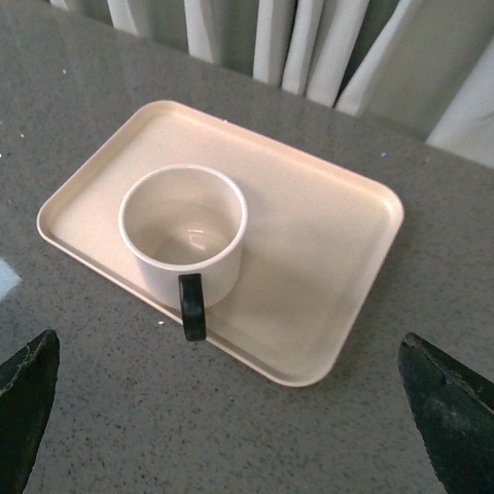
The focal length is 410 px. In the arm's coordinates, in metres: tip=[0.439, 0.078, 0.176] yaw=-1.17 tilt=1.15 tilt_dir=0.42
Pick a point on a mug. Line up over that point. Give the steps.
Mug: pixel (182, 216)
Where the gripper would land: (213, 474)
Error right in the picture ~ -0.025 m
Error up in the picture ~ 0.193 m
Picture right, in the arm's axes = (cos(yaw), sin(yaw)) = (cos(-1.17), sin(-1.17)) = (0.390, -0.921)
Picture up, in the arm's axes = (-sin(yaw), cos(yaw)) = (0.921, 0.390)
Move = error right * picture right + error up * picture up = -0.025 * (0.390, -0.921) + 0.193 * (0.921, 0.390) = (0.168, 0.098) m
Goal = tip + move = (0.439, 0.078) + (0.168, 0.098) = (0.607, 0.176) m
Distance to move = sqrt(0.168**2 + 0.098**2) = 0.194 m
Lined up before moving (within 0.02 m)? 0.194 >= 0.02, so no
